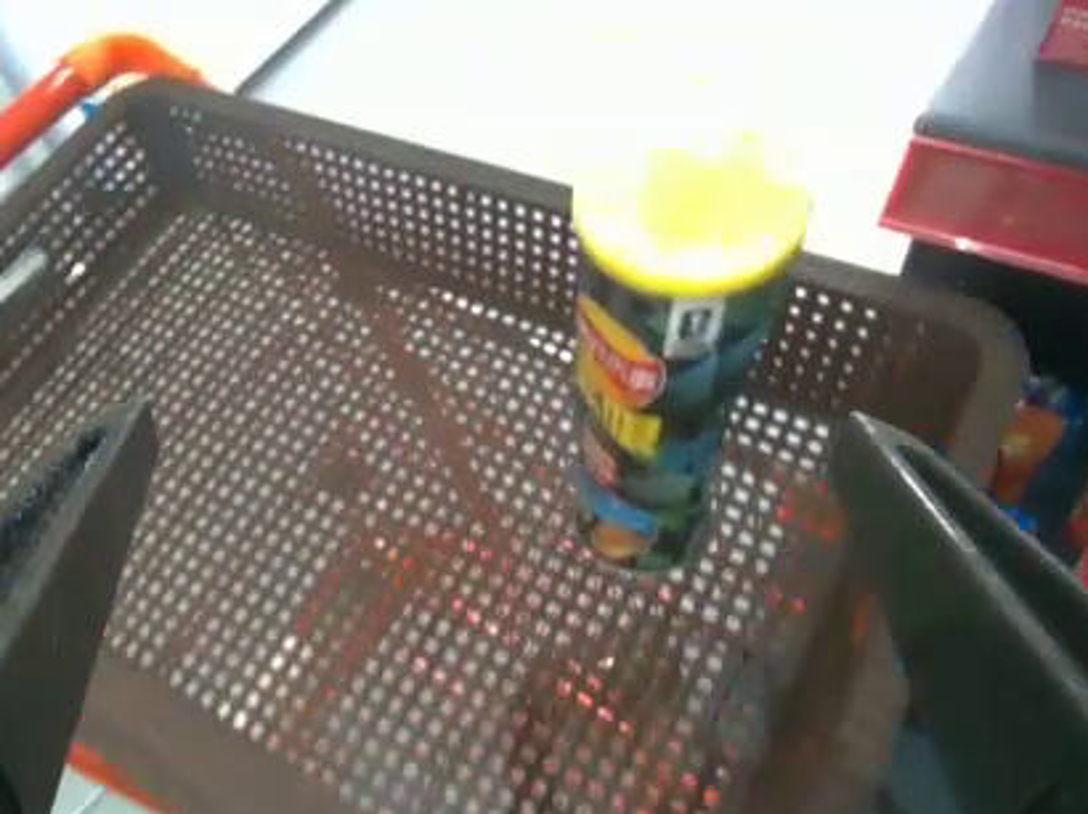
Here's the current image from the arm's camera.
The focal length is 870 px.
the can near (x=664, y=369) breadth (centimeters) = 6.2
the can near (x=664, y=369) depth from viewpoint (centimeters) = 29.1
